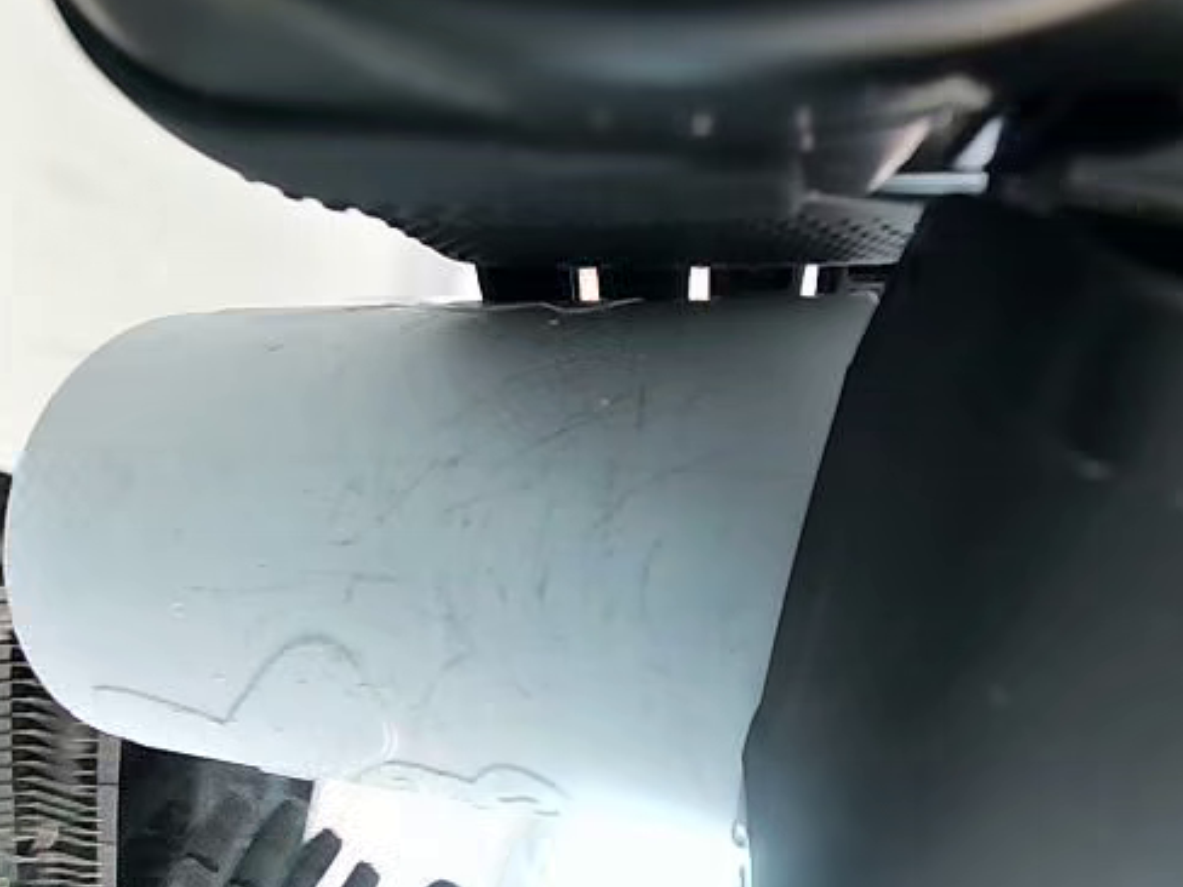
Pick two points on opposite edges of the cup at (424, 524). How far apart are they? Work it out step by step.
Physical span ≈ 5.7 cm
Edge pixels: (388, 774), (457, 303)
Span in pixels = √((457 - 388)² + (774 - 303)²) = 476 px
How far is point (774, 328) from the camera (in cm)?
7.7
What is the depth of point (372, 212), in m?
0.07
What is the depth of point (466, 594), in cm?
7.5
